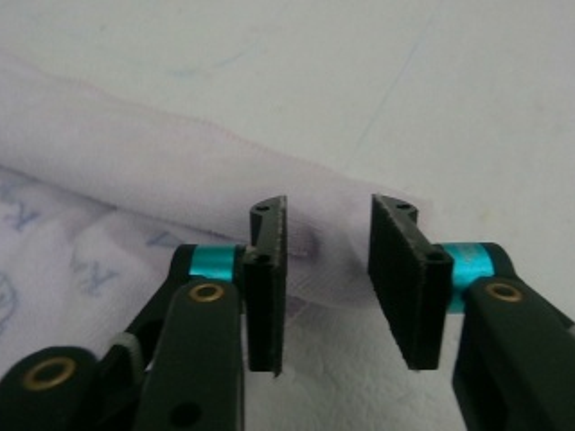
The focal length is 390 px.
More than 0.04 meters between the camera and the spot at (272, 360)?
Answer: Yes.
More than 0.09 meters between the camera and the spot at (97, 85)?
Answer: Yes.
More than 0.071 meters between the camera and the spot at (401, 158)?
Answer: Yes.
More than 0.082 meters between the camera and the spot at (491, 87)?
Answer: Yes.
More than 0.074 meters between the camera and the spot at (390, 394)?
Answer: Yes.
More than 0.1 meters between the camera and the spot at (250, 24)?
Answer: Yes.
